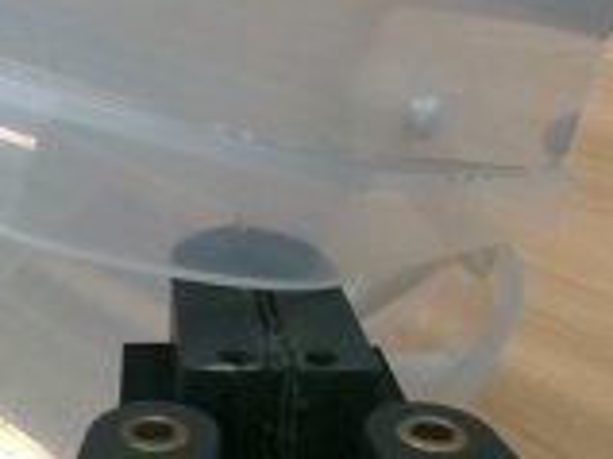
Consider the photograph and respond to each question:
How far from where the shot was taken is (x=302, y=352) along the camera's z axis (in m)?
0.09

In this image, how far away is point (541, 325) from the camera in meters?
0.34

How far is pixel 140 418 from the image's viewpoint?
74 mm

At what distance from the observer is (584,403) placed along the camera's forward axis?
31.0cm

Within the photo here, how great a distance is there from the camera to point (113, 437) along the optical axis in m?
0.07

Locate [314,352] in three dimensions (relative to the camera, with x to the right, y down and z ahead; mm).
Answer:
(0, 13, 87)

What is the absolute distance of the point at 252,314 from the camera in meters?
0.10

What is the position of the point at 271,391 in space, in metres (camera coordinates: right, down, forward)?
(-0.004, 0.016, 0.083)

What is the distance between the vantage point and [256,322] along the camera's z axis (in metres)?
0.09

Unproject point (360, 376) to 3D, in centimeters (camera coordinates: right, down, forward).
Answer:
(0.5, 1.4, 8.4)

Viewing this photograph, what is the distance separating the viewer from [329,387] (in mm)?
83

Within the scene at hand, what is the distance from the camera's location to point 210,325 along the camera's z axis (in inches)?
3.60
